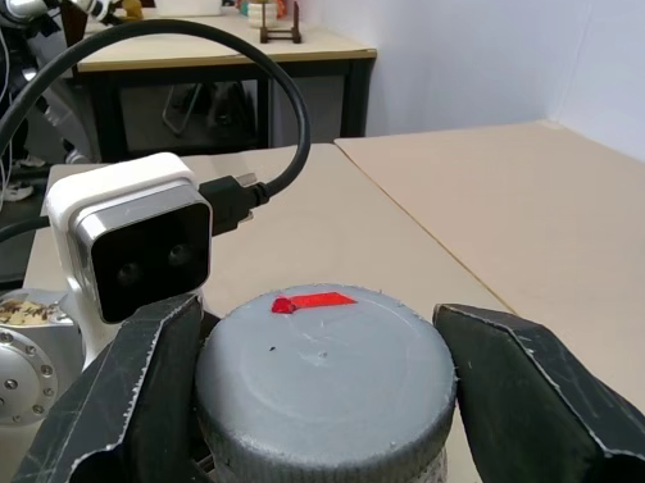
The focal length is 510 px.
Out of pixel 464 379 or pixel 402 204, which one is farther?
pixel 402 204

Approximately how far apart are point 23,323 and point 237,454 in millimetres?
196

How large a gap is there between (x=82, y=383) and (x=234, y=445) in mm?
24

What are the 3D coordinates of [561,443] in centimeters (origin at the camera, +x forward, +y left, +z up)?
(6.5, -3.0, -2.6)

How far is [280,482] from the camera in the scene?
7.2 cm

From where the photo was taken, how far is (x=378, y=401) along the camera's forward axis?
8.0 cm

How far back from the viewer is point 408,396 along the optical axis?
0.267 ft

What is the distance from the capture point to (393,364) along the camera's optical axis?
0.287 ft

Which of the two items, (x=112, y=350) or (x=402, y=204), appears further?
(x=402, y=204)

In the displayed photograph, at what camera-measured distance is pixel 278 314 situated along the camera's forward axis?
98 millimetres

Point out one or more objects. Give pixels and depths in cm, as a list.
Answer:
- grey ribbed lid (319, 384): 8.2 cm

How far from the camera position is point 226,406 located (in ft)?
0.260

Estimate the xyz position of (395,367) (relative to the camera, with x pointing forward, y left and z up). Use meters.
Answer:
(0.087, -0.012, -0.022)

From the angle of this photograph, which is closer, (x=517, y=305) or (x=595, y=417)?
(x=595, y=417)

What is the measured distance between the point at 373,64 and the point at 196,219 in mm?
1233

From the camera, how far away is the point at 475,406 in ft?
0.286

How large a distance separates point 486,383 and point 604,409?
0.069ft

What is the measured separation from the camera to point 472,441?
8.8cm
